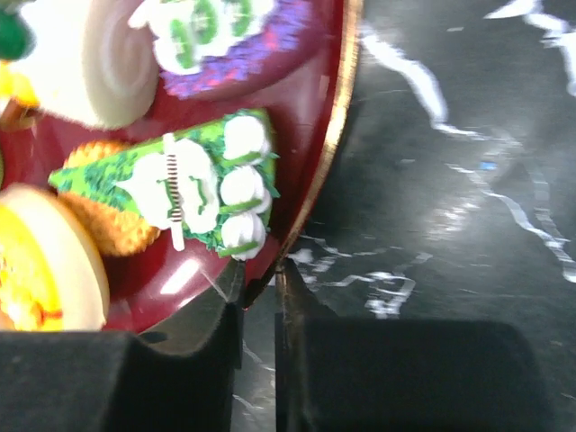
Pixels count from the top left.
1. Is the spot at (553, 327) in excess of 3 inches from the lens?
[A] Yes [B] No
A
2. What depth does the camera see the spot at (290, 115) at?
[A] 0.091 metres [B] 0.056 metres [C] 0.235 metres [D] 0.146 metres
D
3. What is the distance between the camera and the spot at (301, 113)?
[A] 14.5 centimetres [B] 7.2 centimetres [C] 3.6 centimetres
A
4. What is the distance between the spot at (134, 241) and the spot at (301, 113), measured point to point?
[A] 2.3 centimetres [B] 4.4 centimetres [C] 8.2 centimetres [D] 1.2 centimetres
C
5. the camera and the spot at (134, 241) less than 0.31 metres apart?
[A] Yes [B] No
A
